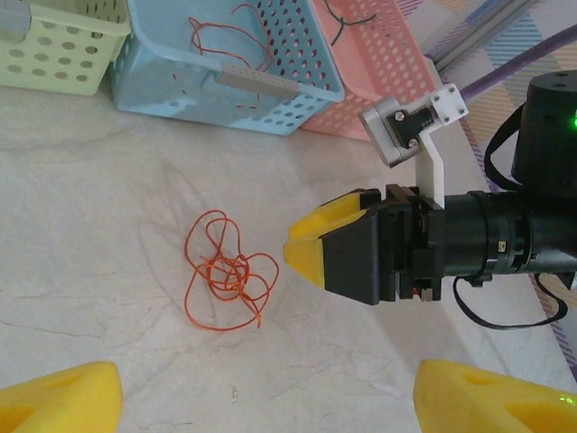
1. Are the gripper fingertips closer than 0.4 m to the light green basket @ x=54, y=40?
yep
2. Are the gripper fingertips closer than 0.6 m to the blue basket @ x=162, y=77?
yep
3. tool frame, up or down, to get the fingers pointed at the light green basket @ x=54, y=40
up
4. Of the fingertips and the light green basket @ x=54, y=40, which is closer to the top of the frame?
the light green basket @ x=54, y=40
